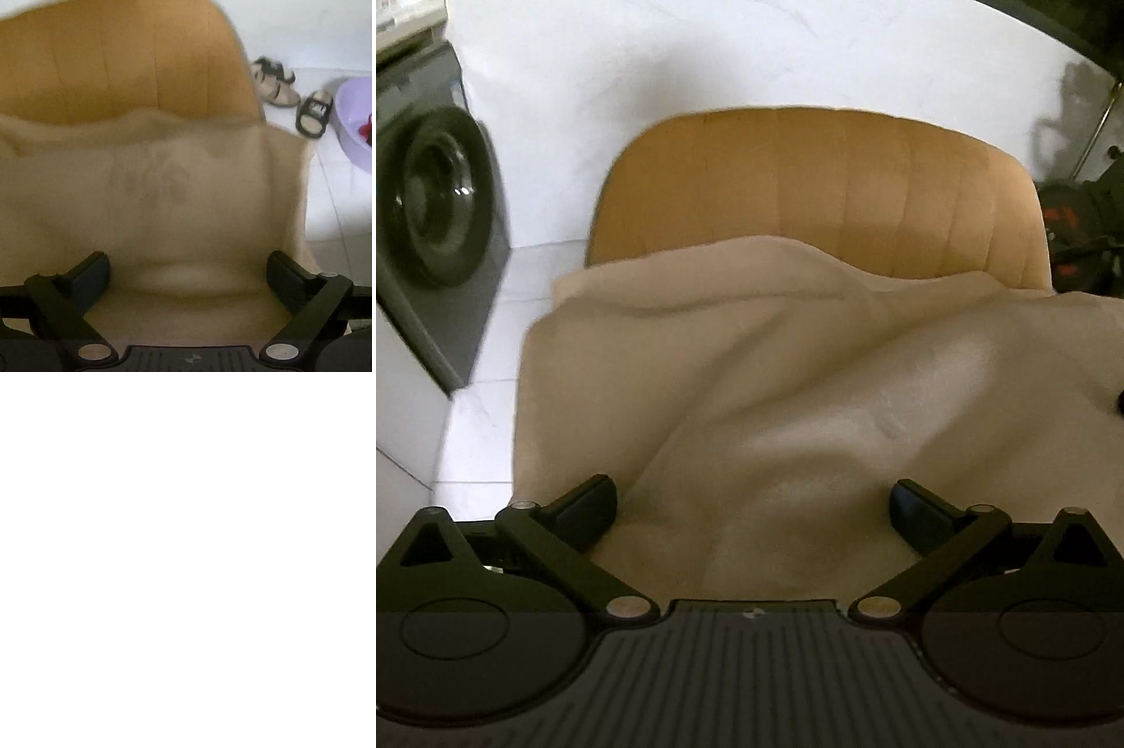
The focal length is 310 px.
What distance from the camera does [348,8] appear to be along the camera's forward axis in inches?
40.16

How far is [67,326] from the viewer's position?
68mm

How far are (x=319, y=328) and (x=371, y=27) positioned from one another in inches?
57.01

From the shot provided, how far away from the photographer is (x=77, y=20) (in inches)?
8.11

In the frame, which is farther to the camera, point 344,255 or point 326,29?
point 326,29

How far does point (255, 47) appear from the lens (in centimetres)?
123.4

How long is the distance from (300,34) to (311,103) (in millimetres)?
304

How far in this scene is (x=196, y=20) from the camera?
212 millimetres

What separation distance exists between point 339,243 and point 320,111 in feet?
1.635

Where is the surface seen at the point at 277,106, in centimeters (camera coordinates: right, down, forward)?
(35.5, -30.7, 120.1)

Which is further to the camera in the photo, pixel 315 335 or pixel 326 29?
pixel 326 29

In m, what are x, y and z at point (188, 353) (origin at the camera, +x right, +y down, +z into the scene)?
(0.001, 0.035, 0.061)

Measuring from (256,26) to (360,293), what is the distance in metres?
1.276

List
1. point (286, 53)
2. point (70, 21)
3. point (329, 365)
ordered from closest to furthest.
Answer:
point (329, 365) → point (70, 21) → point (286, 53)

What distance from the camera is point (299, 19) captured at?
3.609 ft

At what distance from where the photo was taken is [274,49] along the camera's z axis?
48.61 inches

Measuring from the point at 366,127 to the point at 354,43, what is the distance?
397mm

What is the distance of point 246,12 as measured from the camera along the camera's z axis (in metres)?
1.089

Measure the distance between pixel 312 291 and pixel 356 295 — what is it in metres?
0.017

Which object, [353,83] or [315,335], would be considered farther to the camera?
[353,83]

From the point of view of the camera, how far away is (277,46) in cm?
122.0

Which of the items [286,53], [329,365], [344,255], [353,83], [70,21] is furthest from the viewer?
[286,53]

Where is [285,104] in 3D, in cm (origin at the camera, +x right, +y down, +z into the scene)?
(38.8, -31.7, 118.5)
